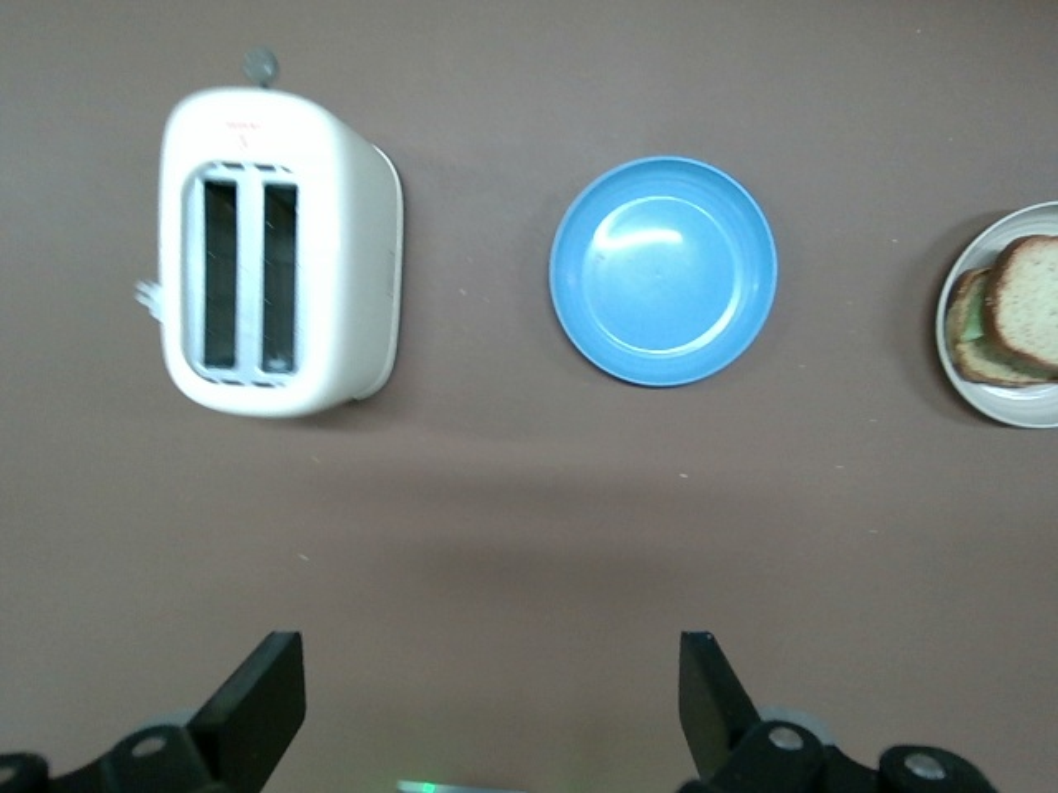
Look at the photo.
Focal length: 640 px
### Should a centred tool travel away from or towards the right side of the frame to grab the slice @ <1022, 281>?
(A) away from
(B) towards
(B) towards

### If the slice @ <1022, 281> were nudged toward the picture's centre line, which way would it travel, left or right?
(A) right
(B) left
(B) left

